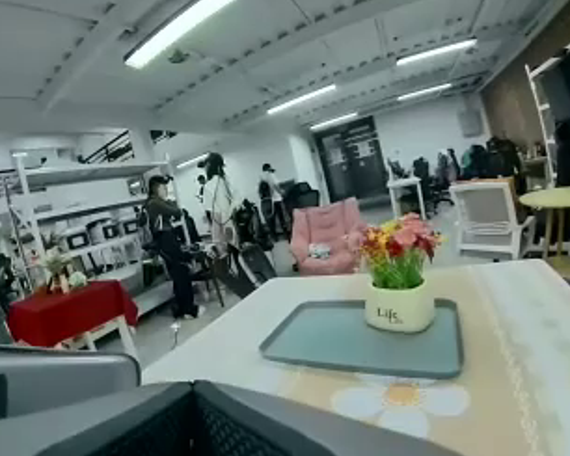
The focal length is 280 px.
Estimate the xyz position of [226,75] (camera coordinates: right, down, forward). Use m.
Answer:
(-0.674, -2.008, 3.420)

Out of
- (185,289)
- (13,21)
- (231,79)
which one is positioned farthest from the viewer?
(231,79)

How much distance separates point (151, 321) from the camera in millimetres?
2678

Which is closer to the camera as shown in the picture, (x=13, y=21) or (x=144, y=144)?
(x=13, y=21)

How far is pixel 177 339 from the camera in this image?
7.207 ft

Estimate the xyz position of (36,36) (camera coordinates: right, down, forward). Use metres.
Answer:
(-1.858, -1.644, 1.452)

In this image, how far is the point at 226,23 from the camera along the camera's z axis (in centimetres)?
249.3

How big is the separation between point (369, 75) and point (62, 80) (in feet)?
14.895

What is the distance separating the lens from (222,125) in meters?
5.123

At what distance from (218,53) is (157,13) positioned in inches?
50.04

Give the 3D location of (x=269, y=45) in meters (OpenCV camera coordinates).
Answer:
(-0.087, -2.194, 3.147)

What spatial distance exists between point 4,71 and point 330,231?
135.26 inches

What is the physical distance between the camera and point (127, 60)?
1926 mm

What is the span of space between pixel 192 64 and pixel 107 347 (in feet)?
11.006

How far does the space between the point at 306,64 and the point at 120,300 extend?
4.131 m

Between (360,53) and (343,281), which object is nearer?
(343,281)

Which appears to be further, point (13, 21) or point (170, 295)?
point (170, 295)

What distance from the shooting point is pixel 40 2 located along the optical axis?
1181 mm

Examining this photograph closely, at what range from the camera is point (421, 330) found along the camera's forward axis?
481 millimetres

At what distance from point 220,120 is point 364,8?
3203 millimetres

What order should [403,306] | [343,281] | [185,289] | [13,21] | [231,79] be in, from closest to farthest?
[403,306] < [343,281] < [13,21] < [185,289] < [231,79]

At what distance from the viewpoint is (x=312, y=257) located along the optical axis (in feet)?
8.181

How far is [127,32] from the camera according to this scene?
2.010m
